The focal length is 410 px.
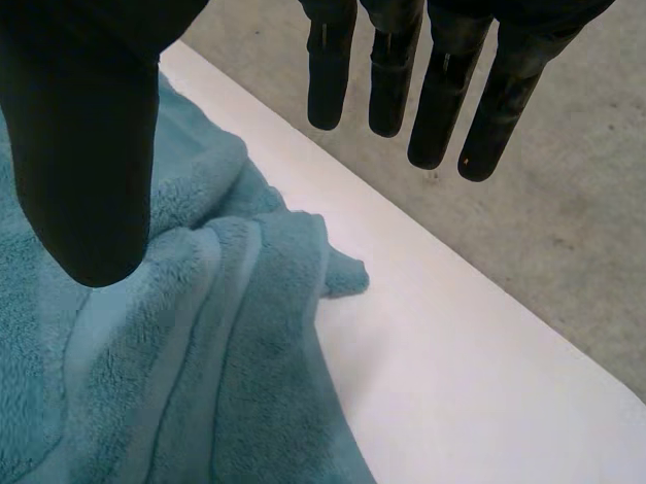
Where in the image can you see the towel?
[199, 348]

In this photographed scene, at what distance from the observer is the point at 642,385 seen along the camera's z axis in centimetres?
57.3

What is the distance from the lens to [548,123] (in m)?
0.56

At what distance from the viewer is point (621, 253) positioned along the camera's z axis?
55.2 cm

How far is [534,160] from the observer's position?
0.57m

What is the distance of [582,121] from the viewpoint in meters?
0.54

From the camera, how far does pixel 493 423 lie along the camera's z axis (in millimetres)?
408

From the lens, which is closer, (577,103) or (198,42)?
(577,103)

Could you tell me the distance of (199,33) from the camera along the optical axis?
2.586ft

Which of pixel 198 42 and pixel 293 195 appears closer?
pixel 293 195

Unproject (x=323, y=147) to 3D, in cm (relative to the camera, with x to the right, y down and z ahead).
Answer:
(0.0, -16.7, 71.9)

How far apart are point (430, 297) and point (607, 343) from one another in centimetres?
29.1

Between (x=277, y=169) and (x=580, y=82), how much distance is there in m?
0.42

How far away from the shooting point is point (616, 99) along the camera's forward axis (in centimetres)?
51.8

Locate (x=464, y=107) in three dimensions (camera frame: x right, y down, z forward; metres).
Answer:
(0.208, -0.199, 0.598)

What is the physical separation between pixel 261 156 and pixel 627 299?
0.55 meters

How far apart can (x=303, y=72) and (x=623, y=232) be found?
54.8cm
